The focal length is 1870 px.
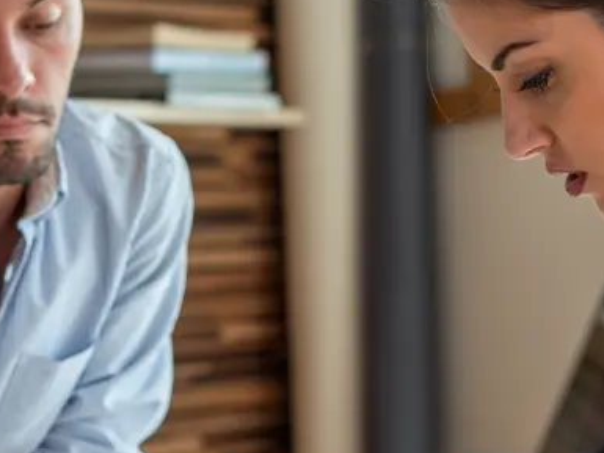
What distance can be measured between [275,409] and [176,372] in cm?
30

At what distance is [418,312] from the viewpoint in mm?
3632

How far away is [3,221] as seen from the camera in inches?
79.4

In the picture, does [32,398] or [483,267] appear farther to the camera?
[483,267]

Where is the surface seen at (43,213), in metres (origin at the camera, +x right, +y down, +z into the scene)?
(-0.28, -0.01, 1.98)

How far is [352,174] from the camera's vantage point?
12.1 ft

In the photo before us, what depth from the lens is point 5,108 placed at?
6.18 ft

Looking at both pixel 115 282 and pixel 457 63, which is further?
pixel 457 63

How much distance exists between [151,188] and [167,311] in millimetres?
144

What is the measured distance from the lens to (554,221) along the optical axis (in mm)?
3502

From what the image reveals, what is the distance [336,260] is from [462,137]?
1.13 ft

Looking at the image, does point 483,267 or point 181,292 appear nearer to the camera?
point 181,292

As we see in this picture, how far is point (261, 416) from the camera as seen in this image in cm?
385

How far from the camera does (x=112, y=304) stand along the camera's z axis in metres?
2.06

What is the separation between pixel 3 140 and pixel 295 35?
189 cm

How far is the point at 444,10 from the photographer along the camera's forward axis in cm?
149

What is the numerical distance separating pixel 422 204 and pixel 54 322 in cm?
173

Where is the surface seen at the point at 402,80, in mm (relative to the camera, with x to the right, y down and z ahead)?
(191, -278, 3600)

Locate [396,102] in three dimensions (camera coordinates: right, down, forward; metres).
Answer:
(0.18, -0.24, 3.59)

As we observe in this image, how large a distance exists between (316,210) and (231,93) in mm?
297

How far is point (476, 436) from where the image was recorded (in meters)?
3.73
